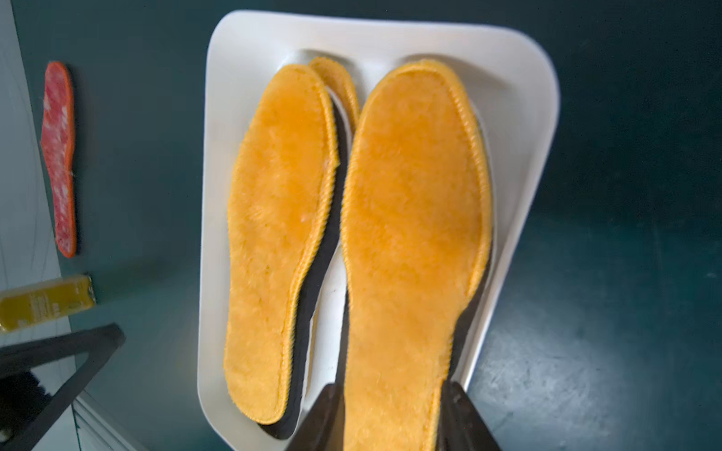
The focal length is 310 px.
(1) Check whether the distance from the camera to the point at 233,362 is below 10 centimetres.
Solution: no
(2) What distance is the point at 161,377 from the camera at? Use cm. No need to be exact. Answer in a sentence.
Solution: The estimated depth of the point at 161,377 from the camera is 37 centimetres.
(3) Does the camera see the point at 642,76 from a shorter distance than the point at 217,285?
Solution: yes
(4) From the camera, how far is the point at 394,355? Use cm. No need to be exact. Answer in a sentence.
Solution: The point at 394,355 is at a depth of 15 centimetres.
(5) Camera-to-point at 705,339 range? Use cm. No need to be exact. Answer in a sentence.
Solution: Relative to the camera, the point at 705,339 sits at a depth of 11 centimetres.
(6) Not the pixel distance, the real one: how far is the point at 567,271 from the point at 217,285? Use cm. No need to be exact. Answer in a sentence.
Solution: The distance from the point at 567,271 to the point at 217,285 is 23 centimetres.
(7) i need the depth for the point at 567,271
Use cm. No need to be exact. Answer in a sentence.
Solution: From where the picture was taken, the point at 567,271 is about 14 centimetres away.
